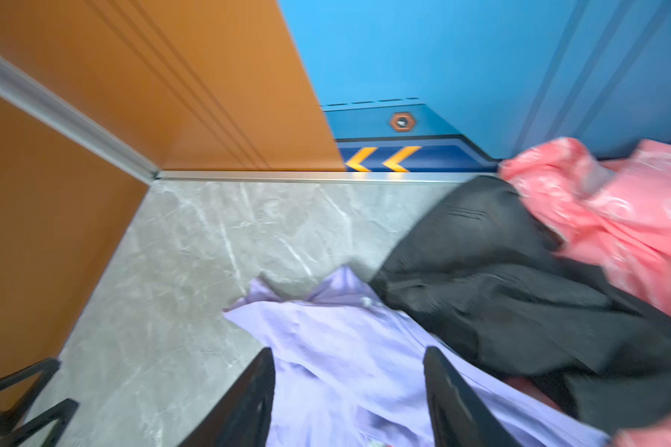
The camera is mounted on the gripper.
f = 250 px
Q1. When adding a border on one side to centre the dark grey garment @ (528, 312), which side gets the border, left or right?
A1. right

Q2. Suppose two copies of the pink cloth @ (632, 219) slid sideways at the same speed in opposite directions. Which way, left or right, is the one that exits the photo first going?
A2. right

